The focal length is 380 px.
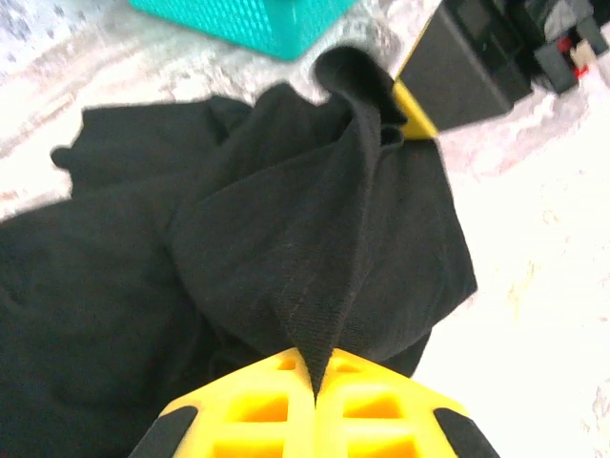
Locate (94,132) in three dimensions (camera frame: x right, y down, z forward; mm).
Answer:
(-221, -100, 381)

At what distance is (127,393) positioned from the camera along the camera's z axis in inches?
8.96

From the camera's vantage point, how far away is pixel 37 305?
10.44 inches

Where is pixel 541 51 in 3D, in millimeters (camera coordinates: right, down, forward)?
(98, -76, 157)

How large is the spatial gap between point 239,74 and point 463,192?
283mm

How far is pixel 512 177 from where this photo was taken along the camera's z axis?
333mm

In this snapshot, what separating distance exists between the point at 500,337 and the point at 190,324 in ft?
0.704

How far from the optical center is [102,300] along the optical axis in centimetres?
26.6

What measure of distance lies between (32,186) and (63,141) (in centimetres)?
6.1

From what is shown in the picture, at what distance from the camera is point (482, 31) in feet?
0.571

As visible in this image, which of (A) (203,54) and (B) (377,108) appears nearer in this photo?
(B) (377,108)

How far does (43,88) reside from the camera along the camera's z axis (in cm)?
44.3

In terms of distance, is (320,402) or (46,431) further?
(46,431)

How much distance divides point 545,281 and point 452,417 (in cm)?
26.8

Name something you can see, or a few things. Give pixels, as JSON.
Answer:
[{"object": "black t-shirt", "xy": [286, 239]}]

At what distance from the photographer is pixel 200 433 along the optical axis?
56 millimetres

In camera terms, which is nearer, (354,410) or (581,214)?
(354,410)

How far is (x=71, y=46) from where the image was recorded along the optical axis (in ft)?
1.603
